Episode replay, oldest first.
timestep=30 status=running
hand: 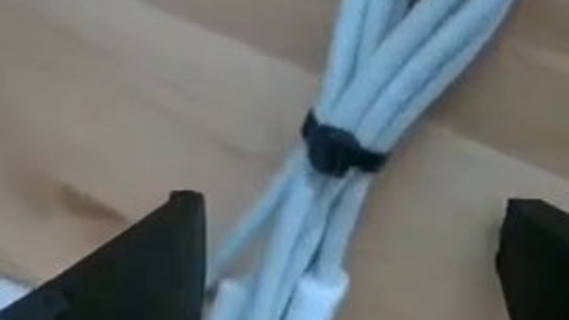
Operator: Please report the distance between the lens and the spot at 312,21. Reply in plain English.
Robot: The z-distance from the camera to the spot at 312,21 is 109 mm.
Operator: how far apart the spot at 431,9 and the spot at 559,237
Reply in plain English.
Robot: Straight-line distance, the spot at 431,9 to the spot at 559,237: 34 mm.
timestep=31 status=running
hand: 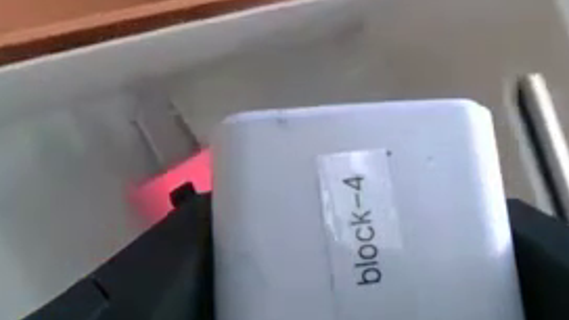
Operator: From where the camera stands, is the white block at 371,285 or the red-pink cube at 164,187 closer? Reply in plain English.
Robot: The nearer to the camera, of the white block at 371,285 and the red-pink cube at 164,187, is the white block.
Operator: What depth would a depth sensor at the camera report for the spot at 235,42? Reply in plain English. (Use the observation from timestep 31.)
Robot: The range from the camera to the spot at 235,42 is 188 mm.
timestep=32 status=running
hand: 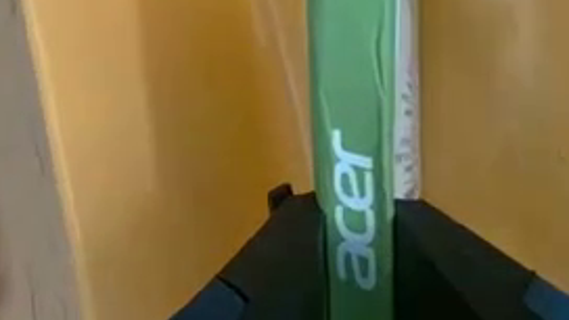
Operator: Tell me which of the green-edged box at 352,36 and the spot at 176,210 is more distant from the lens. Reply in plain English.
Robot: Comparing the spot at 176,210 and the green-edged box at 352,36, the more distant object is the spot at 176,210.
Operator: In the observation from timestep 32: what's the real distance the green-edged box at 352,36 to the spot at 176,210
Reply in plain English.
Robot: As the crow flies, the green-edged box at 352,36 to the spot at 176,210 is 67 mm.
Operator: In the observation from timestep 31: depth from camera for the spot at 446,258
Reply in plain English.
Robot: The spot at 446,258 has a depth from the camera of 84 mm.
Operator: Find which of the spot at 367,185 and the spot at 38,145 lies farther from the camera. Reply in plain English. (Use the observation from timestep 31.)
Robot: In terms of distance to the camera, between the spot at 367,185 and the spot at 38,145 the larger belongs to the spot at 38,145.
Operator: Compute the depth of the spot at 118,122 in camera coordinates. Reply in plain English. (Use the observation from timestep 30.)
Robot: Judging by eye, the spot at 118,122 is 132 mm from the camera.
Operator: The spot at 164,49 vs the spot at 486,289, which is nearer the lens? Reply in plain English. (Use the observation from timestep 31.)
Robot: From the camera's viewpoint, the closer of the spot at 164,49 and the spot at 486,289 is the spot at 486,289.
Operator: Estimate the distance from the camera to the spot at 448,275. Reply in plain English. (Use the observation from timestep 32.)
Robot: Relative to the camera, the spot at 448,275 sits at a depth of 76 mm.
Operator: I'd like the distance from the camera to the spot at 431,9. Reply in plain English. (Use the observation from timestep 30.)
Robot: In camera coordinates, the spot at 431,9 has a depth of 92 mm.
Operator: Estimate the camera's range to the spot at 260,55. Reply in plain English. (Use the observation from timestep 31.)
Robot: Along the camera's viewing axis, the spot at 260,55 is 213 mm out.
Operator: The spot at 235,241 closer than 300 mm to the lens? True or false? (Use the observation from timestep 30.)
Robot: true
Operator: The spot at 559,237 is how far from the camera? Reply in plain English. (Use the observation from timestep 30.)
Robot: Measured from the camera, the spot at 559,237 is 86 mm away.
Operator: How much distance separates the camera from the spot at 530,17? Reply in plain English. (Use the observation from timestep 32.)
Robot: The camera is separated from the spot at 530,17 by 159 mm.
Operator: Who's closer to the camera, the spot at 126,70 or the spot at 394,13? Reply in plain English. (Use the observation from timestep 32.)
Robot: When the spot at 126,70 and the spot at 394,13 are compared by distance to the camera, the closer is the spot at 394,13.
